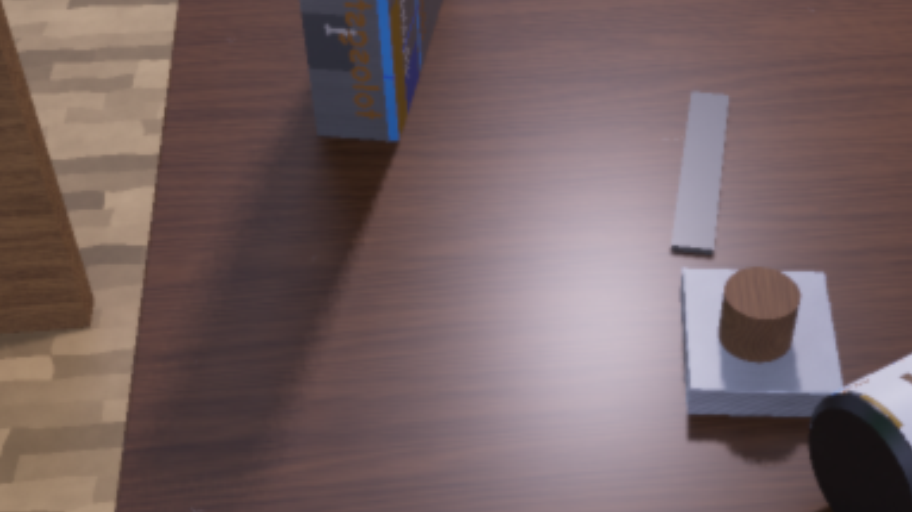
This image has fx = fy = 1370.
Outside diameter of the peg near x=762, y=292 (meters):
0.03
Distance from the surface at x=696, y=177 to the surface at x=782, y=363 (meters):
0.14
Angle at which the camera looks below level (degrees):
41
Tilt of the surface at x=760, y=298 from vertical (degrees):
90
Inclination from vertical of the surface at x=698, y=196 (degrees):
90
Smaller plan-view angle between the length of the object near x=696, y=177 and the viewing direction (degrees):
13
